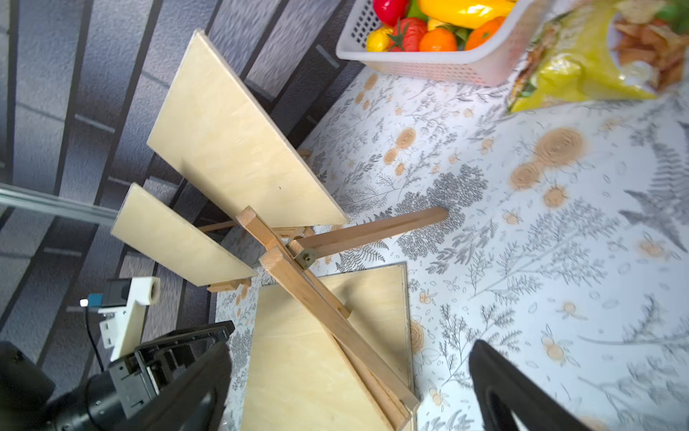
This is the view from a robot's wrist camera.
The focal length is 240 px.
Question: On which side, left or right, of the fingers is the wooden easel at column 285, row 262?
Answer: Left.

Question: How far ahead of the fingertips, in the direction they point, is the snack bag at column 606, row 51?
Answer: 8.1 inches.

Question: Project the fingertip-to-wooden easel at column 285, row 262 vector onto the approach axis: how long is it?
Answer: 2.8 inches.

Question: Would the gripper have to move left or right to meet the snack bag?
Answer: Right.

Question: In image space from the wrist cam, does the gripper go up or down toward the snack bag?
Answer: Up.

